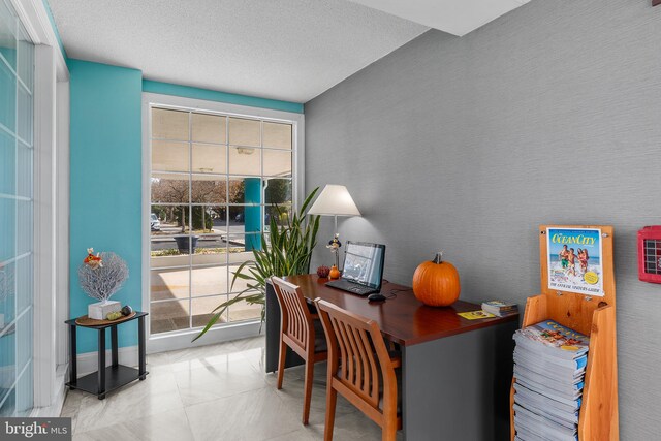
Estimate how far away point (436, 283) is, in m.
2.141
